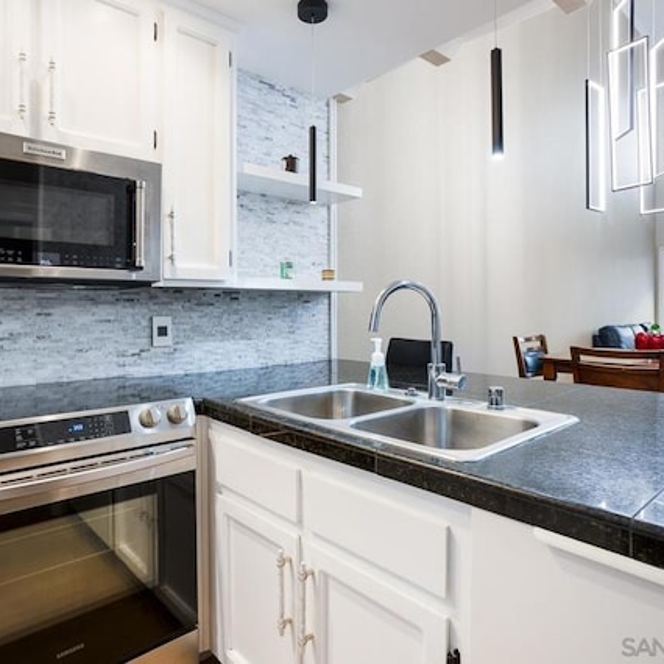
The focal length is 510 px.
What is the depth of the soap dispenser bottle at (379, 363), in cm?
178.5
